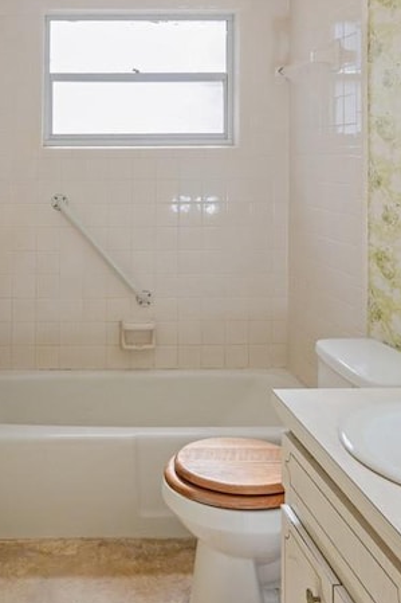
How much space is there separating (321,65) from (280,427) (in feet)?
4.77

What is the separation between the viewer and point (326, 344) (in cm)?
242

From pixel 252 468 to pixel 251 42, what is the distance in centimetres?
209

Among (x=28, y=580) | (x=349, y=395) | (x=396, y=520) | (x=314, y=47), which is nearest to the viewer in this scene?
(x=396, y=520)

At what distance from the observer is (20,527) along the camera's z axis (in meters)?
2.68

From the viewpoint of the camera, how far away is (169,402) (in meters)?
3.43

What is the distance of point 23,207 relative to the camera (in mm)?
3374

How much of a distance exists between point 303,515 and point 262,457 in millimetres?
689

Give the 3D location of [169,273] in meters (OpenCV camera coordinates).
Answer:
(-0.15, -0.14, 3.47)

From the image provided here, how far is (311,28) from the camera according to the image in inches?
120

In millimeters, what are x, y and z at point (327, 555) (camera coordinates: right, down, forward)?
(230, 454, 1373)

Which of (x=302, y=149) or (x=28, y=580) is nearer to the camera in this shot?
(x=28, y=580)

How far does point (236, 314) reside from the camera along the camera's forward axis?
353 centimetres

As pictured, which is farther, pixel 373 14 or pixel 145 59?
pixel 145 59

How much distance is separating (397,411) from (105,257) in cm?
210

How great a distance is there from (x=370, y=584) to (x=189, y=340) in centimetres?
241

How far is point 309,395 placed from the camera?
1.63 m

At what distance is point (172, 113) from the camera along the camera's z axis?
3.47 m

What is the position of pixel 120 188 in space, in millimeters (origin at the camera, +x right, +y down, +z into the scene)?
(-376, -530, 3403)

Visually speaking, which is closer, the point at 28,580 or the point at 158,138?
the point at 28,580

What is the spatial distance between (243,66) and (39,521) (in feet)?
7.06

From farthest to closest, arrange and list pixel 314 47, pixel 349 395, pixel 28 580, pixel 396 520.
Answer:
pixel 314 47 > pixel 28 580 > pixel 349 395 > pixel 396 520

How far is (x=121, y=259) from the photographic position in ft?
11.3
